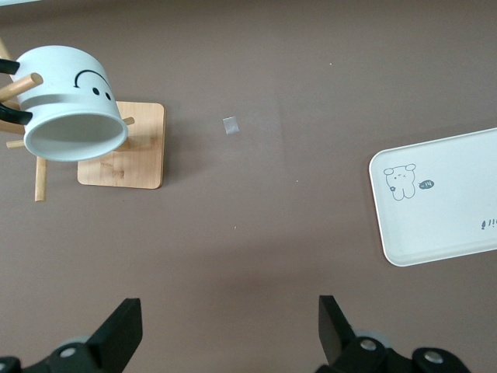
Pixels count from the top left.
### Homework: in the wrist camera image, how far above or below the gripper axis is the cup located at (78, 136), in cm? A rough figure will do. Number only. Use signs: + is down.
-11

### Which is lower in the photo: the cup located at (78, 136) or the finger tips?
the finger tips

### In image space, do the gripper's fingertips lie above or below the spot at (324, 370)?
above

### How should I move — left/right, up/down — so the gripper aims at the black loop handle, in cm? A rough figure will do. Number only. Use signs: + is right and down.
[-20, -12]

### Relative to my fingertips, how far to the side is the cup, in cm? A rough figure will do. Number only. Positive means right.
-20

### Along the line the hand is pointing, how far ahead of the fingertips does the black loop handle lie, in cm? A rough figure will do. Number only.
12

